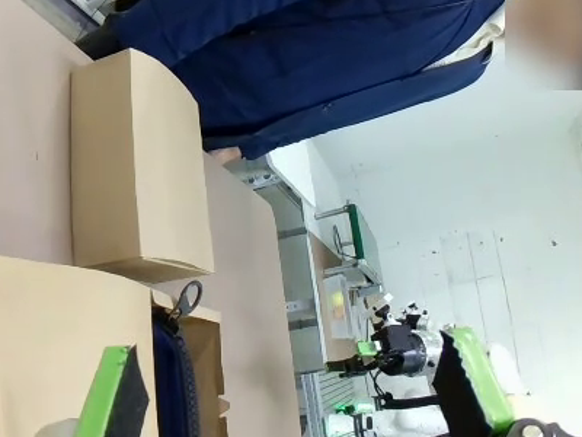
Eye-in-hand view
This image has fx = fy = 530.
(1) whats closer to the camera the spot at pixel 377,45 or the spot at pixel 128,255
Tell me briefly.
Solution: Should be the spot at pixel 128,255.
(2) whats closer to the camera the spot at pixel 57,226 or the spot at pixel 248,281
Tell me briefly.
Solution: Should be the spot at pixel 57,226.
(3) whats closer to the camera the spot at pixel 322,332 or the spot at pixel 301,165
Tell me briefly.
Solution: Should be the spot at pixel 301,165.
